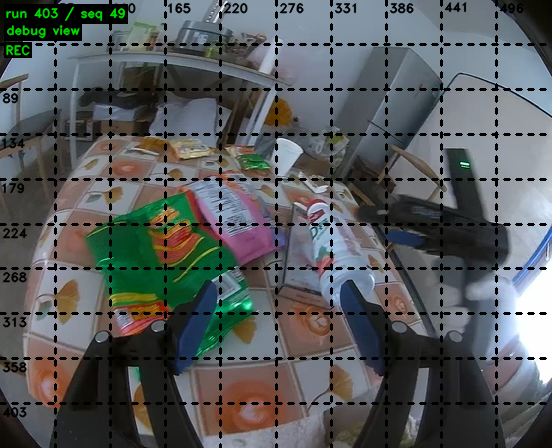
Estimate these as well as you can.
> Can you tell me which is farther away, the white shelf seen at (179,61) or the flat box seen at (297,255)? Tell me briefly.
The white shelf is more distant.
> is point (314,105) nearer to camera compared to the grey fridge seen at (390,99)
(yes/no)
no
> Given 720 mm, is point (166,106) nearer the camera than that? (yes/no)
no
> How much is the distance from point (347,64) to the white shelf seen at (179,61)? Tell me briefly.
It's about 1804 mm.
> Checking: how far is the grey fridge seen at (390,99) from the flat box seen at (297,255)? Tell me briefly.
Best guess: 1826 mm.
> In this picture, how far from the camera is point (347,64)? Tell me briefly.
That's 1586 mm.
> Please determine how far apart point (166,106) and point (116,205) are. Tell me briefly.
Around 1118 mm, point to point.
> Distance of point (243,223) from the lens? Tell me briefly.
It's 284 mm away.
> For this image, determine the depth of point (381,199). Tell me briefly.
Roughly 1029 mm from the viewpoint.
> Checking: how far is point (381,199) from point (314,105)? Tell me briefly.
roughly 1426 mm
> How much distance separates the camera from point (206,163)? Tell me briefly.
450 mm.
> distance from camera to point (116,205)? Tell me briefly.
Somewhere near 251 mm.
